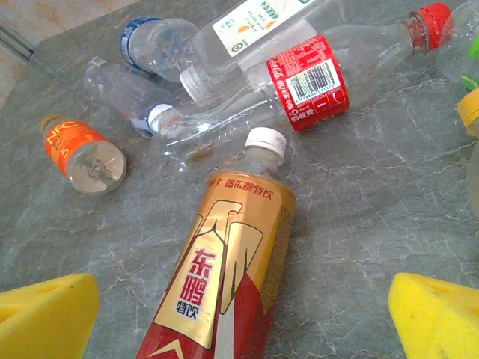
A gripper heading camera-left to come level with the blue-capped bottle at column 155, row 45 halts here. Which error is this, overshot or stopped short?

stopped short

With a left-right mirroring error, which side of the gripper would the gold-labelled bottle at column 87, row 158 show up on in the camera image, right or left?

right

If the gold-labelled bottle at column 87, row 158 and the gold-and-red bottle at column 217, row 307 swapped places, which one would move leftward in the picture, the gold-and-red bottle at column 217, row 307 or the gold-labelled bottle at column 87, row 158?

the gold-and-red bottle

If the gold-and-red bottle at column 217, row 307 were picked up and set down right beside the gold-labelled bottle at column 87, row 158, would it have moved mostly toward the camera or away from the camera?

away from the camera

